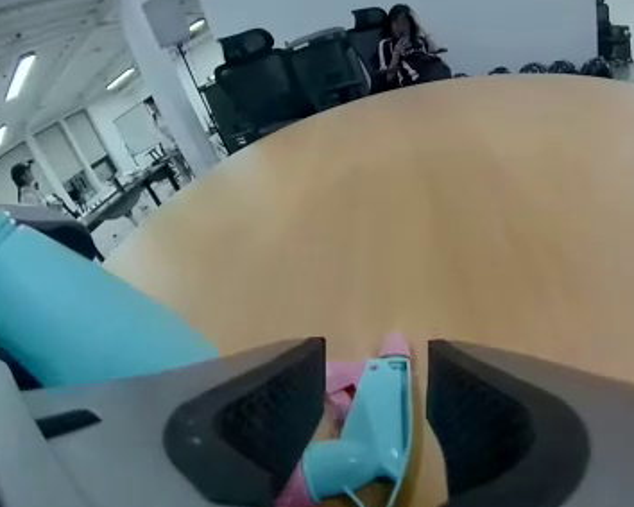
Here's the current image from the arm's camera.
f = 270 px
Please tell me the depth of pixel (x=299, y=450) as seen from the camera. Report lengths in meters. Leave out the unit.
=> 0.096
Tell me the distance from the viewpoint to pixel (x=414, y=228). Report lengths in meters. Leave out the unit.
=> 0.204
How much farther from the viewer is pixel (x=543, y=8) than pixel (x=552, y=194) in meters? Leave out the unit.
=> 1.093
Please tell me the depth of pixel (x=364, y=180) as seen from the camera. Report lengths in meters. Leave out the unit.
=> 0.292
How far away from the viewer does pixel (x=192, y=323) sit in meters? Leave out the unit.
=> 0.220
Pixel (x=523, y=47) — depth in meters? Leave out the unit.
=> 1.568
